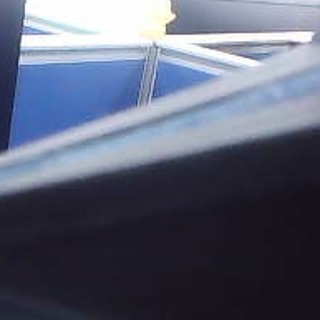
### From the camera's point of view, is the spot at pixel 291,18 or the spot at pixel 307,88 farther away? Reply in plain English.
Between the spot at pixel 291,18 and the spot at pixel 307,88, the one that lies farther from the camera is the spot at pixel 291,18.

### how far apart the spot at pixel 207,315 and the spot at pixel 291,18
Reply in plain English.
distance from the spot at pixel 207,315 to the spot at pixel 291,18 is roughly 144.8 cm

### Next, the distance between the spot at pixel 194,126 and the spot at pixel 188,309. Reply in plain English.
The spot at pixel 194,126 and the spot at pixel 188,309 are 1.7 cm apart.

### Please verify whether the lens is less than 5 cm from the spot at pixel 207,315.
no

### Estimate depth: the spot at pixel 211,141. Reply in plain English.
The camera depth at the spot at pixel 211,141 is 6.7 cm.

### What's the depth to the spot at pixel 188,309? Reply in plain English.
Relative to the camera, the spot at pixel 188,309 sits at a depth of 6.8 cm.

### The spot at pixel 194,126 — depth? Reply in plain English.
The camera sees the spot at pixel 194,126 at a depth of 7.1 cm.

